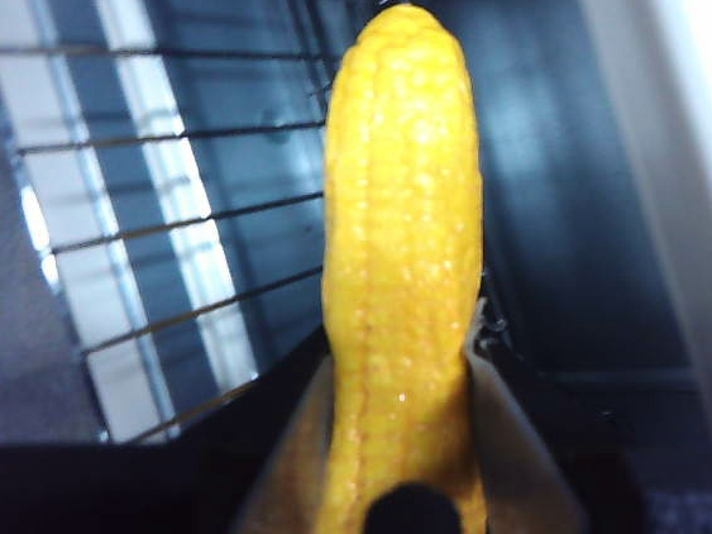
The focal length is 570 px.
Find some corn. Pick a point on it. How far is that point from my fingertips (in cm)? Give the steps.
Where the fingertips would meet: pixel (402, 338), depth ≈ 13.4 cm
Corn: pixel (402, 176), depth ≈ 10.9 cm
Ahead = object depth − fingertip depth = 10.9 − 13.4 = -2.5 cm
Right of the fingertips ≈ 0.0 cm
Down from the fingertips ≈ -3.6 cm
Straight-line distance = √(ahead² + right² + down²) = √((-2.5)² + 0.0² + (-3.6)²) = 4.4 cm
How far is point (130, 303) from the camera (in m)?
0.208
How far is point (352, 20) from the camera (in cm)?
29.2
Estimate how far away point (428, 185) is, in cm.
10.9
